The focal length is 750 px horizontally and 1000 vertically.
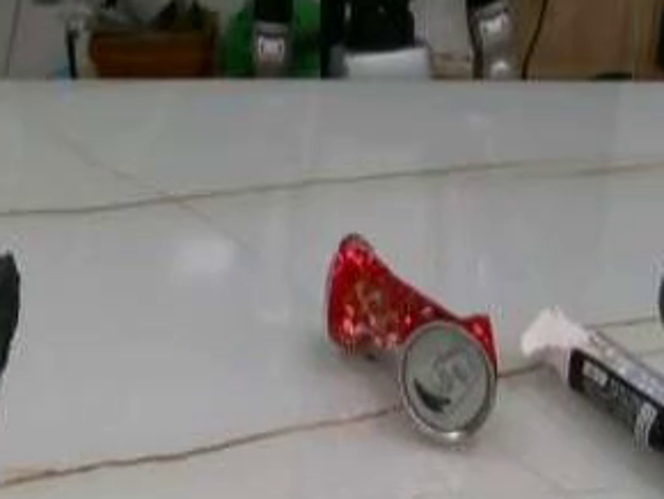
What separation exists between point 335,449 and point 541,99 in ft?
1.80

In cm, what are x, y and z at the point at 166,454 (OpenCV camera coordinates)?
(-9.6, 8.8, 41.5)

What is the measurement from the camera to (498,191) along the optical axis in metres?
0.69

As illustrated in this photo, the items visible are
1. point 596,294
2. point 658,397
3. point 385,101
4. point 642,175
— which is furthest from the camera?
point 385,101

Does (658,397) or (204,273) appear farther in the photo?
(204,273)

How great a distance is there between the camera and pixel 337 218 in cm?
64.1

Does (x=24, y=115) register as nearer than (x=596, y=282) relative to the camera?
No

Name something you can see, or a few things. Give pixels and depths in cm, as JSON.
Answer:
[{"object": "can", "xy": [415, 339], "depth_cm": 42.0}, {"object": "stick wrapper", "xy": [644, 401], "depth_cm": 41.6}]

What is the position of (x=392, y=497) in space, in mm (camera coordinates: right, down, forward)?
(31, 99, 396)

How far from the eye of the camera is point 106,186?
0.69m

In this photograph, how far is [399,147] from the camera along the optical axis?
76.3cm

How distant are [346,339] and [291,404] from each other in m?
0.05

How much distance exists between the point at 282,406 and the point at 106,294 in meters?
0.18

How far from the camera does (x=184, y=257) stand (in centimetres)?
58.8

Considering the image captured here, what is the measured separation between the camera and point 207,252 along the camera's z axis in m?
0.60

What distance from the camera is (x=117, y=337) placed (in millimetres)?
504

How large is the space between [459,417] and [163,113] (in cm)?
53.8

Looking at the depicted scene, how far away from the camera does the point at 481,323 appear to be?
0.41 m
